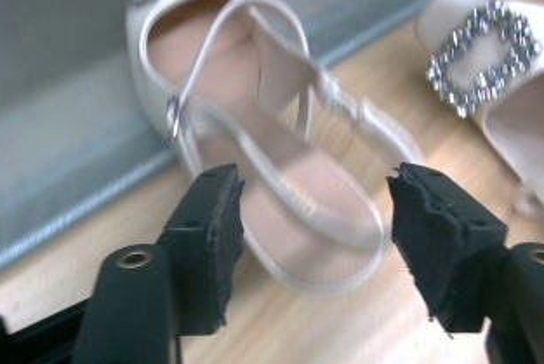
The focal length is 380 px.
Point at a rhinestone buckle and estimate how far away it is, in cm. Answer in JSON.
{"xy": [492, 16], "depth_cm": 19.3}
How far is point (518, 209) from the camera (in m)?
0.230
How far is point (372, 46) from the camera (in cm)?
26.8
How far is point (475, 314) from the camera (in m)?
0.085
